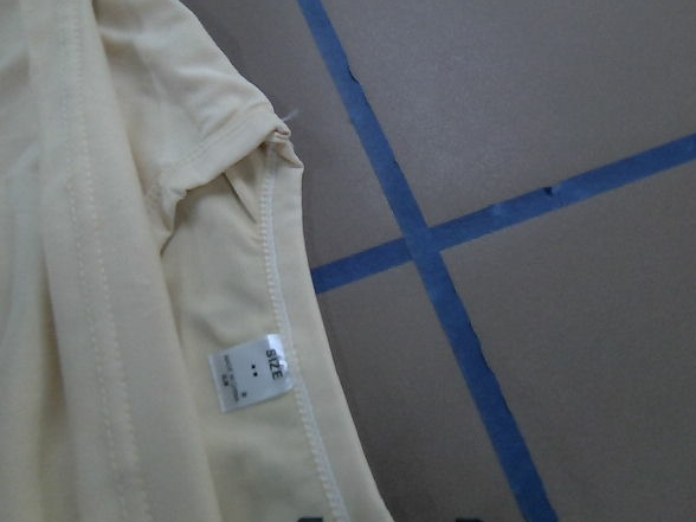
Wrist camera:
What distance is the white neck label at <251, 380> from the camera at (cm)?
18.2 cm from the camera.
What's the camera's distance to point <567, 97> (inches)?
8.6 in from the camera.
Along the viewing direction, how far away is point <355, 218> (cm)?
That's 20.6 cm.
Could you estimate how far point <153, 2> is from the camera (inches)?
It's about 9.9 in away.
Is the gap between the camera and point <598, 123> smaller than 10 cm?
No
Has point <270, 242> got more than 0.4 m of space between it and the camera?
No
